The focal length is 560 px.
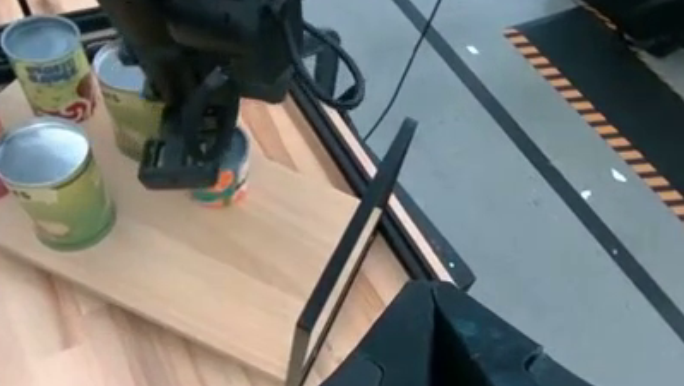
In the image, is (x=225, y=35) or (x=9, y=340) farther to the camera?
(x=9, y=340)

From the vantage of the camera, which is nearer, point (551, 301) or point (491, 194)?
point (551, 301)

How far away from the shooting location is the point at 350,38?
7.061 feet

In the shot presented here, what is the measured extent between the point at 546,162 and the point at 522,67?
476 mm

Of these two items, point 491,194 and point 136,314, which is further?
point 491,194

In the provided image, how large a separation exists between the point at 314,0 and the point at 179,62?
1980 mm

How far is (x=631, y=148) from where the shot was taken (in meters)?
1.968

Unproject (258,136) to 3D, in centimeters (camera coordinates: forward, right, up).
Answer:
(66.3, -9.7, 6.5)

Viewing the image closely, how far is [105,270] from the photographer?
0.496 meters

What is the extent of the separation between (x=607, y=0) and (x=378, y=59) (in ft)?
3.680

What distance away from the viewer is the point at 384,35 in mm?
2193

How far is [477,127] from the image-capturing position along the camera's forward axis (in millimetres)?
1938

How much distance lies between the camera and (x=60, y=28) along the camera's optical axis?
21.15 inches

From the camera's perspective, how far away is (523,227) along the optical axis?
1705 millimetres

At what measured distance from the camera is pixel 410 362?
0.071m

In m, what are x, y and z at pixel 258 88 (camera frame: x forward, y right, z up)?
(0.410, -0.060, 0.075)

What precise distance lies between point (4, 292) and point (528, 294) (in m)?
1.364

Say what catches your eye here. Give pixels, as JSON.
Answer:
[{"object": "orange-labelled can", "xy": [227, 172]}]
